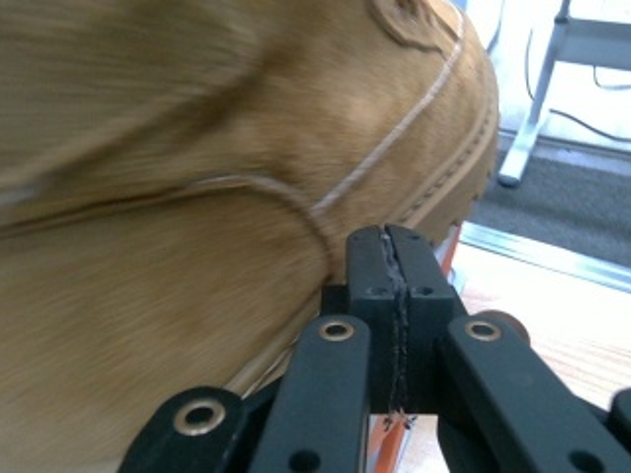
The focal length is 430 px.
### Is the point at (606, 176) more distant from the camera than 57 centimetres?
Yep.

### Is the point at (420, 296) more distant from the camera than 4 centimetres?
Yep.

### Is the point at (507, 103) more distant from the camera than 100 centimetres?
Yep.

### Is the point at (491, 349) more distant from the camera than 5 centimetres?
Yep.

